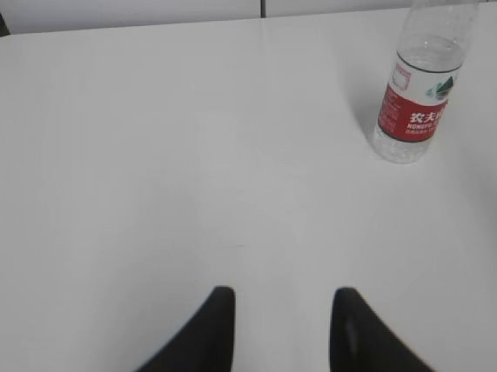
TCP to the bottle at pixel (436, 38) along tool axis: 29.5cm
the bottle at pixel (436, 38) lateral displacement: right 13.2cm
